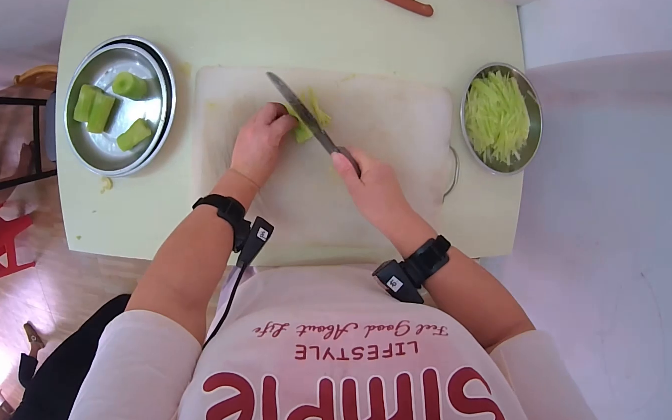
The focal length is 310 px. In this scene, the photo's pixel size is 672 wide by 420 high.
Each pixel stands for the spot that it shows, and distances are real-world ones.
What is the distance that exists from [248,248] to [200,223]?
76 mm

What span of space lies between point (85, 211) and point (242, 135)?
0.394 m

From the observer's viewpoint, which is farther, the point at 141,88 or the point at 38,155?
the point at 38,155

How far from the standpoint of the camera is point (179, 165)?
46.3 centimetres

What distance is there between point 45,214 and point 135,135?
125.0 centimetres

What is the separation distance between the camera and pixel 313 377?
0.199 m

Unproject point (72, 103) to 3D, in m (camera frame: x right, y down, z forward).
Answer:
(-0.480, -0.188, 0.377)

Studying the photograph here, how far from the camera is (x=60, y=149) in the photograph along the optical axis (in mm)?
426

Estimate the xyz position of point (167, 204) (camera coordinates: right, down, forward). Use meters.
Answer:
(-0.293, -0.005, 0.474)

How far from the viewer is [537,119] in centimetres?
50.2

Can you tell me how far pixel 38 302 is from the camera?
110.2 cm

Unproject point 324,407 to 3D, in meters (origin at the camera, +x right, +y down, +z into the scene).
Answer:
(-0.004, 0.139, 0.182)

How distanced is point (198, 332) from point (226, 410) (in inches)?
4.80

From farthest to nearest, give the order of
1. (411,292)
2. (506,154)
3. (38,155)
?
(38,155), (506,154), (411,292)

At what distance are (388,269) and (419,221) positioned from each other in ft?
0.229

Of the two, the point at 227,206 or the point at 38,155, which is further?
the point at 38,155

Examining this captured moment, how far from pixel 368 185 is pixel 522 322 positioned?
255 mm

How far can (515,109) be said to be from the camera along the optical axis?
1.529 feet

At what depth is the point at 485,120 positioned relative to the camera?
1.592 feet

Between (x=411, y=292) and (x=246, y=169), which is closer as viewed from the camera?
(x=411, y=292)

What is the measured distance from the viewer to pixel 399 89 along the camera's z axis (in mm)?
475

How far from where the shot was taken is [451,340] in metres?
0.220

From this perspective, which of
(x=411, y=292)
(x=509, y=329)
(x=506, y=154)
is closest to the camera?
(x=509, y=329)
